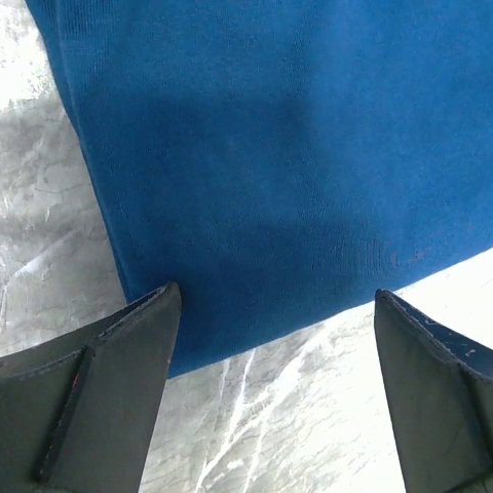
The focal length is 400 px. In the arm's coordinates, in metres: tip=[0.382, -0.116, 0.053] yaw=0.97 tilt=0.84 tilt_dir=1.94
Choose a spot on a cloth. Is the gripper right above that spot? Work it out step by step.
Cloth: at (295, 158)
Where the gripper would land: (257, 285)
Error right in the picture: about 0.017 m
Error up in the picture: about 0.050 m
Picture right, in the arm's axes = (cos(yaw), sin(yaw)) = (cos(0.97), sin(0.97)) = (0.565, 0.825)
Picture up, in the arm's axes = (-sin(yaw), cos(yaw)) = (-0.825, 0.565)
Move = error right * picture right + error up * picture up = 0.017 * (0.565, 0.825) + 0.050 * (-0.825, 0.565) = (-0.032, 0.042) m
Goal = tip + move = (0.382, -0.116) + (-0.032, 0.042) = (0.350, -0.074) m
Length of the move = sqrt((-0.032)^2 + 0.042^2) = 0.053 m
Lined up (within 0.02 m)? 0.053 >= 0.02, so no
